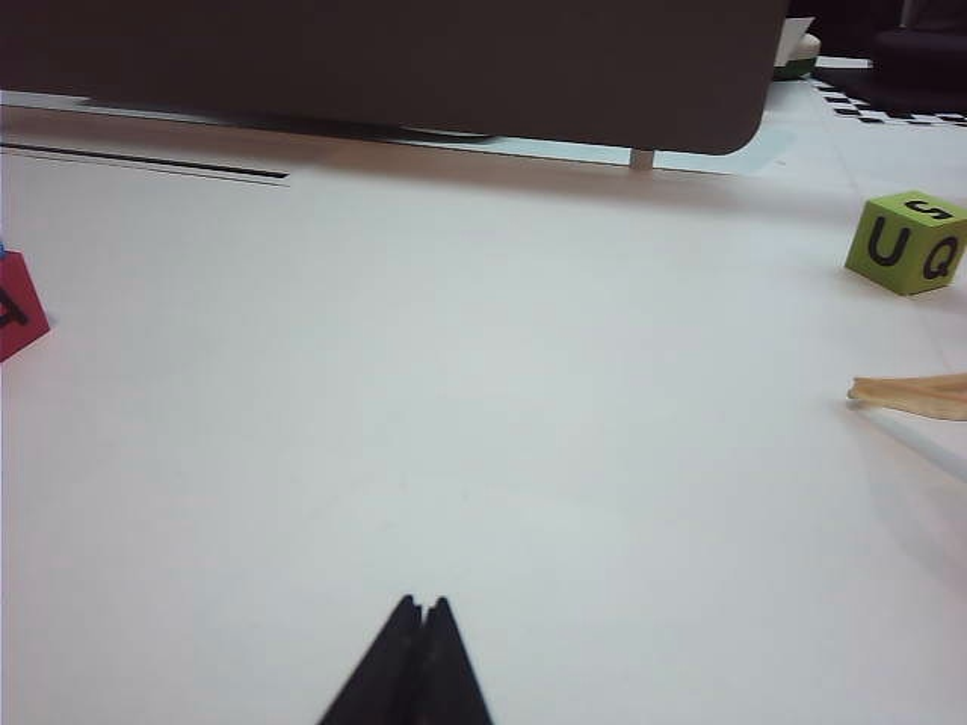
What's the lateral misalignment of the red block @ column 21, row 313 relative to the jaws (centimeters)? No need to be exact.
left 27 centimeters
